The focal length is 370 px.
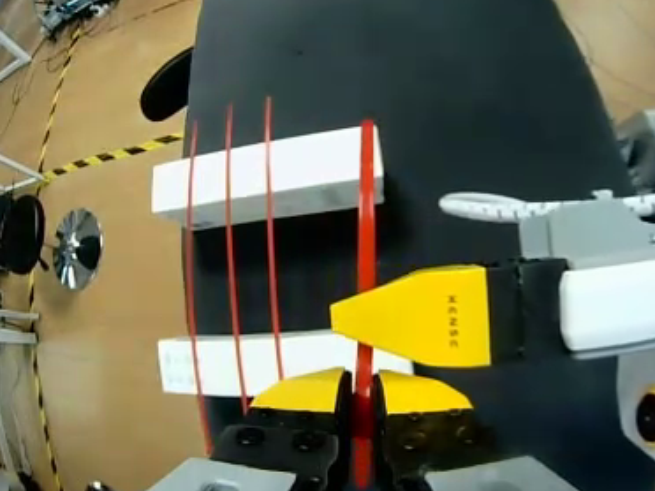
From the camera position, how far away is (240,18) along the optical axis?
588mm

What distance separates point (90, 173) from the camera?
1536 millimetres

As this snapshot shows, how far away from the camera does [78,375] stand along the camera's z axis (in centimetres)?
138.2

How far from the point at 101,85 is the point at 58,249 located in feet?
2.953

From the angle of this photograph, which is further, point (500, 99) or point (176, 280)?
point (176, 280)

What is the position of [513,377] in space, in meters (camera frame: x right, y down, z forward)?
(0.237, 0.179, 0.424)

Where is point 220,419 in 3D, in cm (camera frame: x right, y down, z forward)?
(-15.5, 24.8, 47.5)

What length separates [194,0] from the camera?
1.627 m

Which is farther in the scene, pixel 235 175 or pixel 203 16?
pixel 203 16

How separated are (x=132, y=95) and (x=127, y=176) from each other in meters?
0.442

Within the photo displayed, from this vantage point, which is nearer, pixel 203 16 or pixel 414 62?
pixel 414 62

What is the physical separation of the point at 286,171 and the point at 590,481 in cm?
61.8

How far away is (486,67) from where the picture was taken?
1.629ft

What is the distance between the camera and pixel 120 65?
1.631m

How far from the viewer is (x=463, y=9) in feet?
1.706

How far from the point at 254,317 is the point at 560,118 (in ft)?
1.763

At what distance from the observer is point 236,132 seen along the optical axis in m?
0.543
